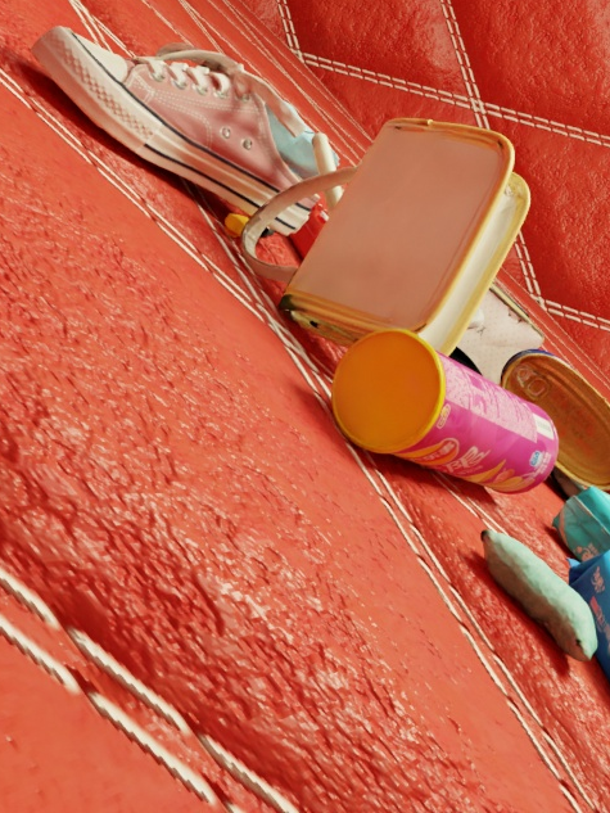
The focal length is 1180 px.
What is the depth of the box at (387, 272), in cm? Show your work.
Edge pixels: (283, 307), (491, 193)
Real span parallel to the image plane ~ 20.9 cm
Apparent span = sqrt((491 - 283)**2 + (307 - 193)**2) = 237 px
Distance = focal length * real span / apparent span = 1180 * 20.9 / 237 = 104.1 cm
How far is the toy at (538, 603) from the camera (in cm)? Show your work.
Edge pixels: (483, 532), (596, 649)
Real span parallel to the image plane ~ 9.5 cm
Apparent span = sqrt((596 - 483)**2 + (649 - 532)**2) = 163 px
Distance = focal length * real span / apparent span = 1180 * 9.5 / 163 = 68.8 cm
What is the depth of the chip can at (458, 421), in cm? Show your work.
Edge pixels: (338, 364), (551, 471)
Real span parallel to the image plane ~ 15.3 cm
Apparent span = sqrt((551 - 338)**2 + (471 - 364)**2) = 238 px
Distance = focal length * real span / apparent span = 1180 * 15.3 / 238 = 75.9 cm
